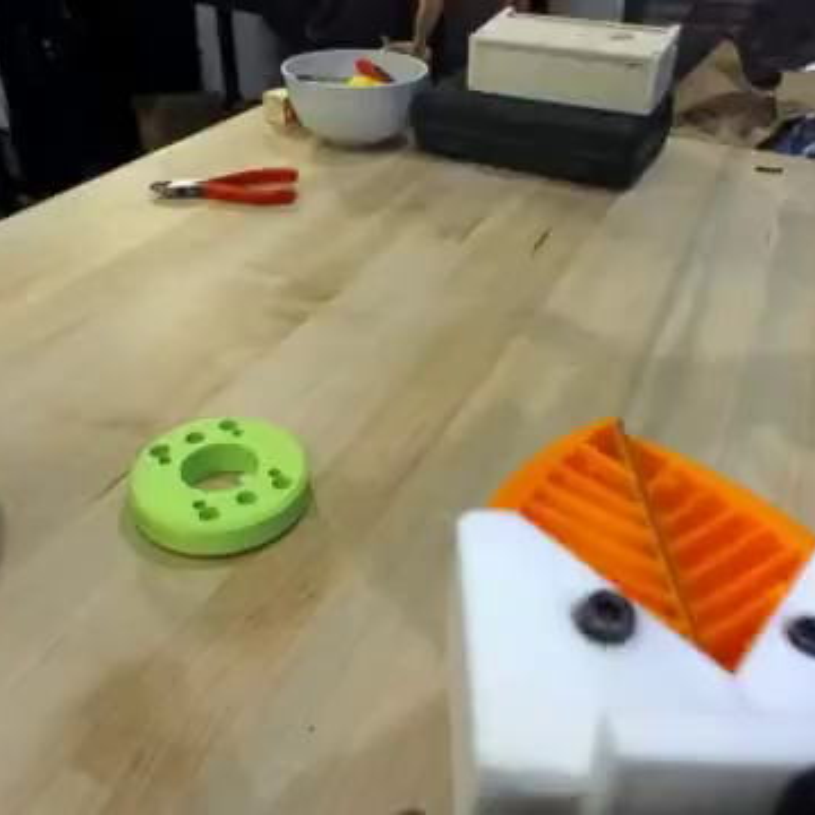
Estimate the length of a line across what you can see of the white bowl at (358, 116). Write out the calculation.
Actual size ~ 12.4 cm
Edges: (290, 97), (413, 97)
Size in pixels = 413 - 290 = 123 px
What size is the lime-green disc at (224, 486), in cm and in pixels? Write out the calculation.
Actual size ~ 8.6 cm
Edges: (130, 486), (309, 486)
Size in pixels = 309 - 130 = 179 px
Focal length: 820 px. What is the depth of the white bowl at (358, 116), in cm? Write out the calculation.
Depth = focal length * actual size / size in pixels = 820 * 12.4 / 123 = 82.7 cm
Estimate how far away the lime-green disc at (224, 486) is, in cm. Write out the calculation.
Depth = focal length * actual size / size in pixels = 820 * 8.6 / 179 = 39.4 cm
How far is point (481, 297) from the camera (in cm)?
60.7
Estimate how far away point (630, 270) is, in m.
0.648
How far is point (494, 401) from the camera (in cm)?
49.9
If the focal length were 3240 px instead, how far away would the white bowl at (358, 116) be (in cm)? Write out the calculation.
Depth = focal length * actual size / size in pixels = 3240 * 12.4 / 123 = 326.6 cm
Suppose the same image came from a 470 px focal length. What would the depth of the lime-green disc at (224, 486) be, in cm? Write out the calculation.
Depth = focal length * actual size / size in pixels = 470 * 8.6 / 179 = 22.6 cm
